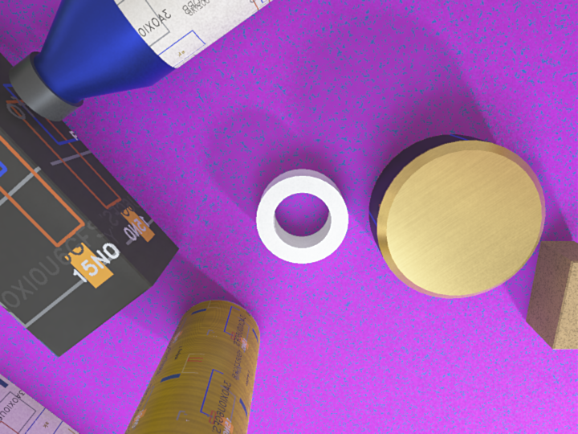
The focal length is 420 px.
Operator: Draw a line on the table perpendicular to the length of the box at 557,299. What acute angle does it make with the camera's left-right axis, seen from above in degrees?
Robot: 3
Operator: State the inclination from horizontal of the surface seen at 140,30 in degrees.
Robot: 25
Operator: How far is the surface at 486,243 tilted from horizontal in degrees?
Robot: 0
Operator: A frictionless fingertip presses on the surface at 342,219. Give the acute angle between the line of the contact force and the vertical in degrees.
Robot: 0
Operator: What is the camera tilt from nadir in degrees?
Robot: 17
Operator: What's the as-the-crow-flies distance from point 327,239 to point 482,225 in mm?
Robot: 79
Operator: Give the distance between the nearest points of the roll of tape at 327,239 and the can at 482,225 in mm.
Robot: 13
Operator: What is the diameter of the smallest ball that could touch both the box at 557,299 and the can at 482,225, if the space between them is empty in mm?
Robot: 22
